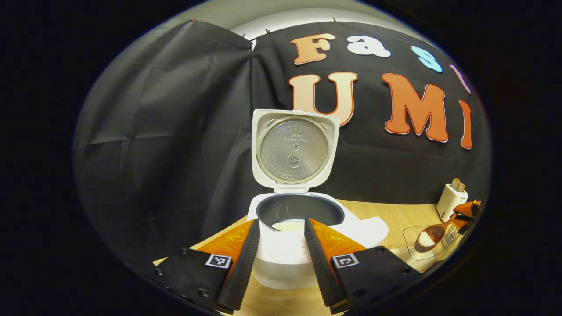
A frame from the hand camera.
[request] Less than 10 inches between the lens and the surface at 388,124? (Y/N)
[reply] N
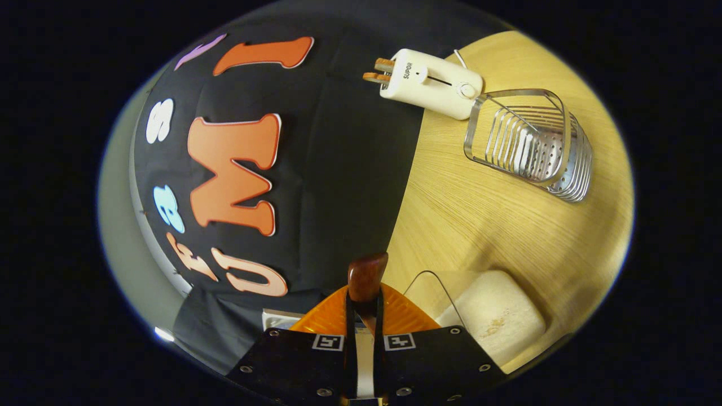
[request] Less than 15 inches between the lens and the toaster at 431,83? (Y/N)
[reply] Y
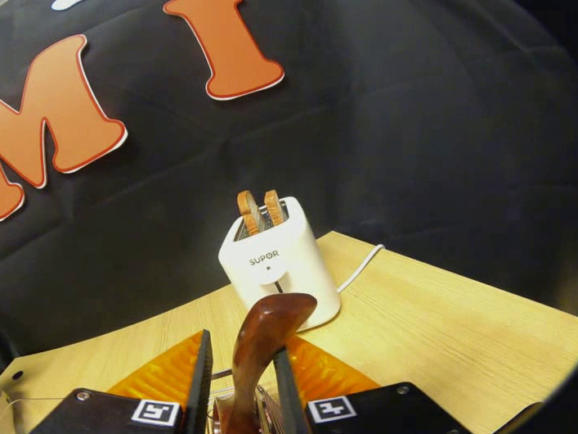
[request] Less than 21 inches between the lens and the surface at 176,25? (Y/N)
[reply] Y
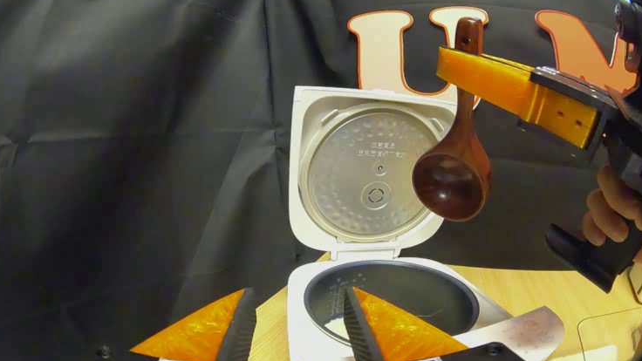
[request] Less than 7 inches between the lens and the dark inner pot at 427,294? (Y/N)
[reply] N
